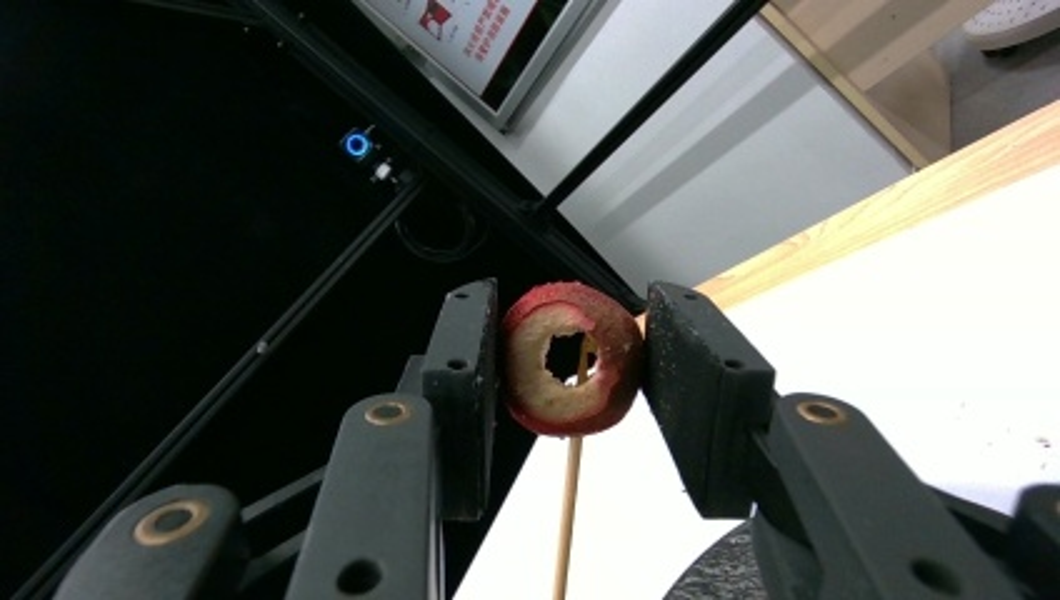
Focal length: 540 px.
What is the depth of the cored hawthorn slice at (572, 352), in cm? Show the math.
Physical size ≈ 3.0 cm
Edge pixels: (572, 283), (572, 433)
Size in the image = 433 − 283 = 150 px
Depth = focal length × physical size ÷ size in the image = 540 × 3.0 ÷ 150 = 10.8 cm
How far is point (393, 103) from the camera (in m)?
1.46
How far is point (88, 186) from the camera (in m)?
1.16
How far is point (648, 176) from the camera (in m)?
1.62
